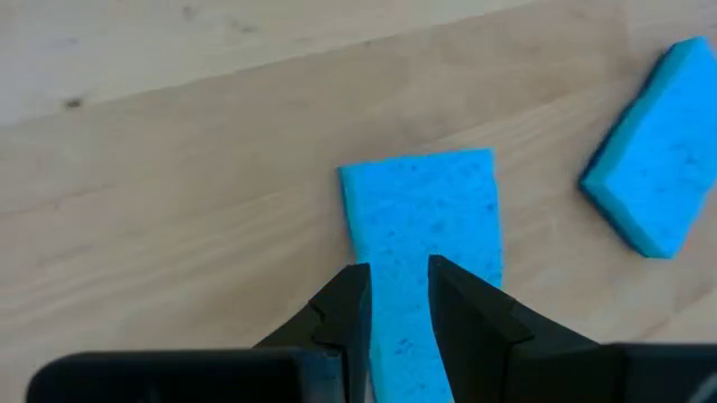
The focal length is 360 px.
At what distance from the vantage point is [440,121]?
0.163 m

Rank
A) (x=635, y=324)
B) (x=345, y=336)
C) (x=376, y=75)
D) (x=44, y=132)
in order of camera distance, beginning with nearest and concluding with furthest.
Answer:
1. (x=345, y=336)
2. (x=44, y=132)
3. (x=376, y=75)
4. (x=635, y=324)

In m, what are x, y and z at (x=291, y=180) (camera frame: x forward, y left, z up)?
(0.141, 0.027, 0.009)

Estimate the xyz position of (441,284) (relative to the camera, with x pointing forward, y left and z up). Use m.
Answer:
(0.088, -0.020, -0.019)

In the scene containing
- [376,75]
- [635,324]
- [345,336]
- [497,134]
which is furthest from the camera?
[635,324]

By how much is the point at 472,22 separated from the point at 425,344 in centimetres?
14.5

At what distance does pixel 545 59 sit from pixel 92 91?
0.643 ft

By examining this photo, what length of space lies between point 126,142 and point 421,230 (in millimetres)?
110

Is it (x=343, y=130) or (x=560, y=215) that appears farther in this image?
(x=560, y=215)

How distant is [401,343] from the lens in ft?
0.464

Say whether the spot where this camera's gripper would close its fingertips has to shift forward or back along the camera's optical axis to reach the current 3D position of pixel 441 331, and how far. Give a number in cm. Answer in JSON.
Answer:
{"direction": "back", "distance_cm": 2.0}

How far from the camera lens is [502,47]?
0.173 meters

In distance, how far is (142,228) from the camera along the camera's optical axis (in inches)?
4.90

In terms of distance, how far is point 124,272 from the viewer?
0.403 feet

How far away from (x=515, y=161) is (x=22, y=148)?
0.633 feet

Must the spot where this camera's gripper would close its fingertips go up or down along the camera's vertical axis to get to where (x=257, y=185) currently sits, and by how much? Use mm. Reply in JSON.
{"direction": "up", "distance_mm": 27}

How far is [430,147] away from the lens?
0.528 ft

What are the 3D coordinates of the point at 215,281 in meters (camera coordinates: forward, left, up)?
(0.132, 0.053, -0.028)

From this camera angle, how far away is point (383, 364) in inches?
5.47

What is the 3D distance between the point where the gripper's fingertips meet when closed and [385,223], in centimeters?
3.0

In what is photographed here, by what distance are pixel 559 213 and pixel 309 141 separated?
0.438 ft

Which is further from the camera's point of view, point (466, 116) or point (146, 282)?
point (466, 116)

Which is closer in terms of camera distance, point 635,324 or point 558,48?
point 558,48

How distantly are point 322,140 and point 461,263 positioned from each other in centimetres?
7.4

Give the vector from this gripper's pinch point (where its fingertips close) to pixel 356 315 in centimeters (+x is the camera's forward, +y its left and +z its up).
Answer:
(-3.9, 1.1, -0.2)

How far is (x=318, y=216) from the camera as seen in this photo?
0.145 metres

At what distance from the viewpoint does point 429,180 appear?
0.140 meters
